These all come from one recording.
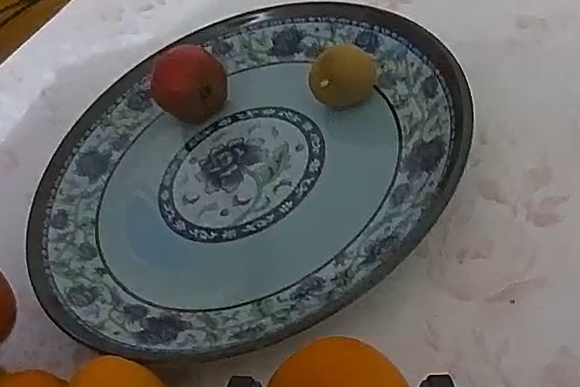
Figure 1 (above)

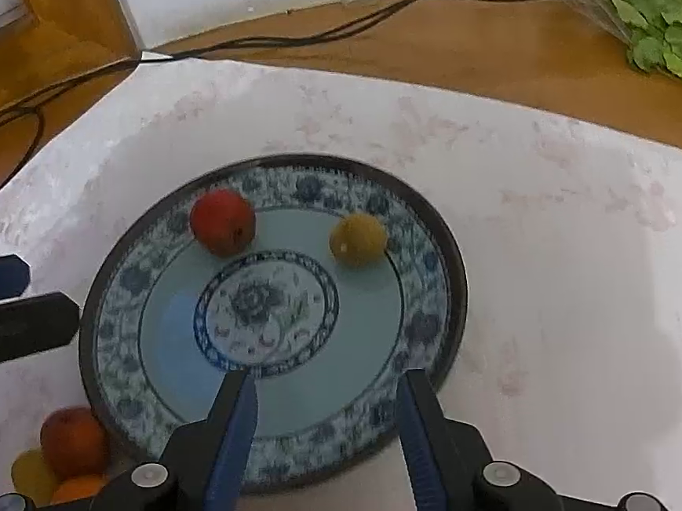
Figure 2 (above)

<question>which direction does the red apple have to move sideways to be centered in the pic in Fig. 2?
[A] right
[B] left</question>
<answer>A</answer>
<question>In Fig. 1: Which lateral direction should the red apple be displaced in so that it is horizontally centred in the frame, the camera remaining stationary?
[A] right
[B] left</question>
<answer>A</answer>
